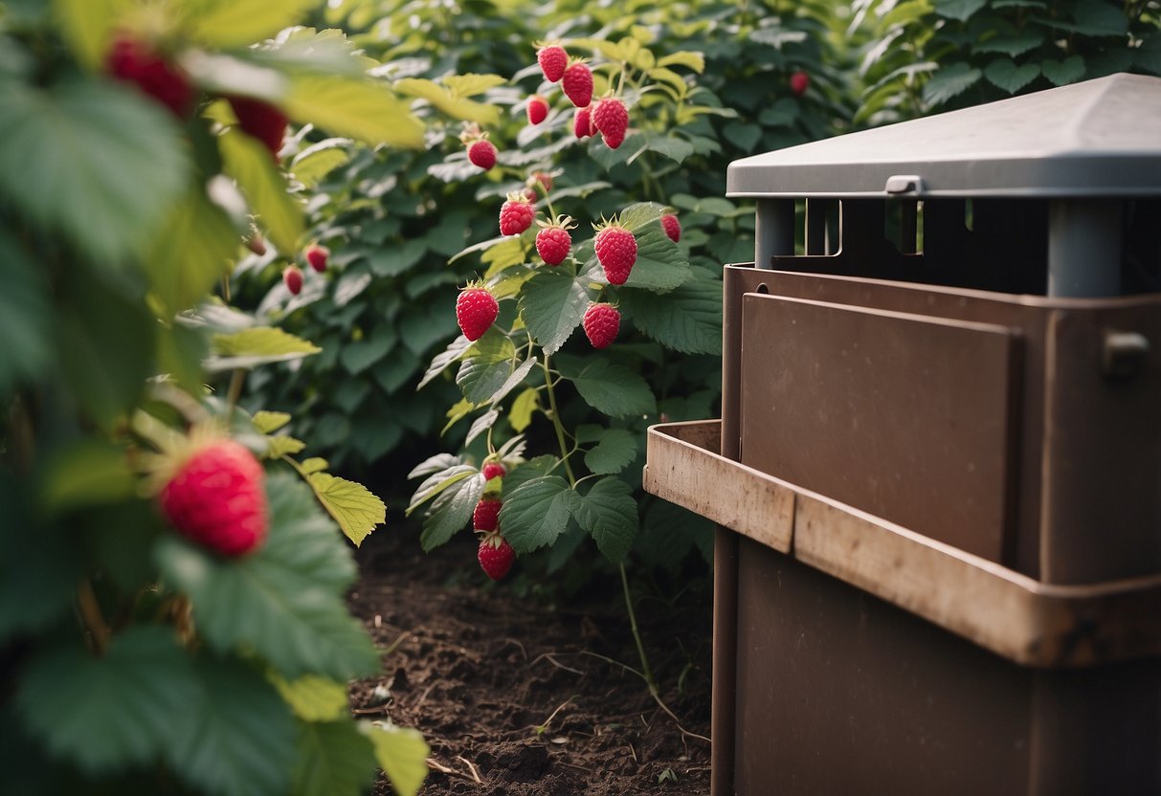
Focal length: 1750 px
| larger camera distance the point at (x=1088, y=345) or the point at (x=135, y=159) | the point at (x=1088, y=345) |
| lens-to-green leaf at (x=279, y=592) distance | 0.349 m |
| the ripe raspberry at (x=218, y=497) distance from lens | 0.347 m |
